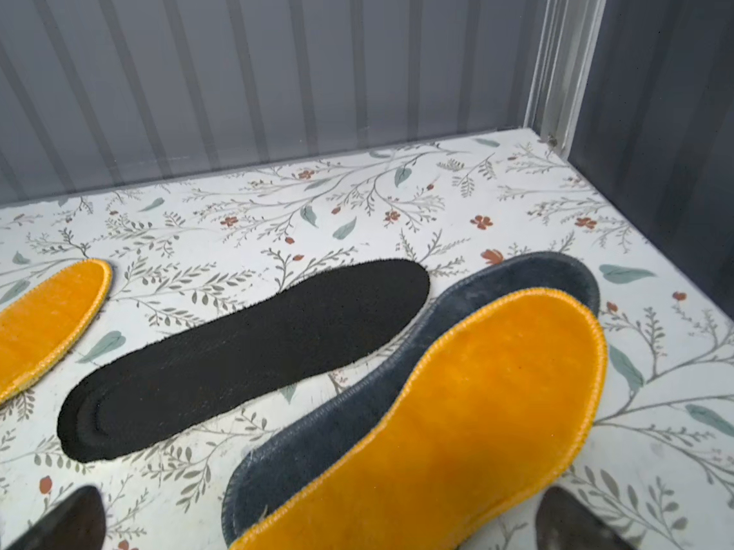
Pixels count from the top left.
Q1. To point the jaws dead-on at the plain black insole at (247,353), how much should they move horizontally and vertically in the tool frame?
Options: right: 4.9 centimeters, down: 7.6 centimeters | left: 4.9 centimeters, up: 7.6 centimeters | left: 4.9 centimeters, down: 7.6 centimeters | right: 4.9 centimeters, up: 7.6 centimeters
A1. left: 4.9 centimeters, down: 7.6 centimeters

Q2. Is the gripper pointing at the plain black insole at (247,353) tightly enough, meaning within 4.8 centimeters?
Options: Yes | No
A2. No

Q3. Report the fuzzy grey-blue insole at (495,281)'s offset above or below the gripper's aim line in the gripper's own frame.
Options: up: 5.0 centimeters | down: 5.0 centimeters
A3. down: 5.0 centimeters

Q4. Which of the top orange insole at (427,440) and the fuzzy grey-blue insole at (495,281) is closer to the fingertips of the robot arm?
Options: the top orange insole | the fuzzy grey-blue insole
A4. the top orange insole

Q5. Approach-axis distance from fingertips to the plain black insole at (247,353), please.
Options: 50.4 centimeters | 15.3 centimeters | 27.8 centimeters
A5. 15.3 centimeters

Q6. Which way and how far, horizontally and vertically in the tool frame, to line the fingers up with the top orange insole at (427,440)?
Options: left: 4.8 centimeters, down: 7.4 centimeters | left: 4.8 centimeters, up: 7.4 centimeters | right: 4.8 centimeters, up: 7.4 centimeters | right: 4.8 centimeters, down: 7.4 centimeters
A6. right: 4.8 centimeters, down: 7.4 centimeters

